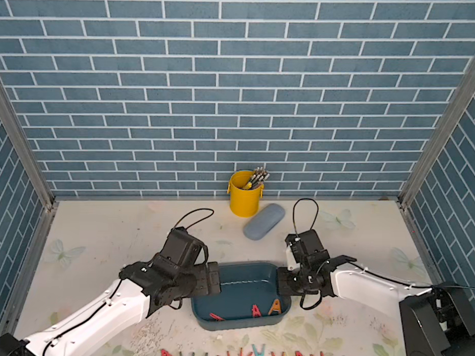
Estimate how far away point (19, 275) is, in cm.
109.4
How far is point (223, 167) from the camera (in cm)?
117.9
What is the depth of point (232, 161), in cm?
116.1
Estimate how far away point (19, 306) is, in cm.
100.8
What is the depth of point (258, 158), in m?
1.146
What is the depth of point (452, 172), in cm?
104.2
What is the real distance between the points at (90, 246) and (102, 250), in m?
0.040
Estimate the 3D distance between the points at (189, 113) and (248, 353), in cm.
64.5
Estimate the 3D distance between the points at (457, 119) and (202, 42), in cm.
71.4
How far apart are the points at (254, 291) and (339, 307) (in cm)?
22.7
